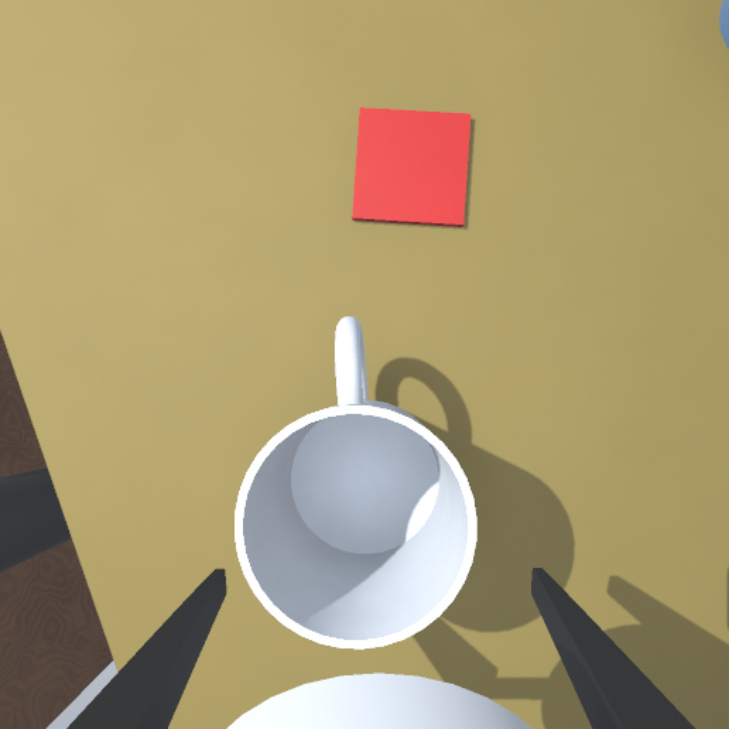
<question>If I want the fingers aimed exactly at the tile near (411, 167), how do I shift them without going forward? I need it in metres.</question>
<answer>Move the gripper 0.018 meters right and 0.159 meters up.</answer>
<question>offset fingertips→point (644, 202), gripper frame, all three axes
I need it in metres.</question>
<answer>Looks like 0.141 meters right, 0.141 meters up and 0.123 meters forward.</answer>
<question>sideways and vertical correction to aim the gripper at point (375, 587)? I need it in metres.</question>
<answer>It needs 0.001 meters left and 0.027 meters down.</answer>
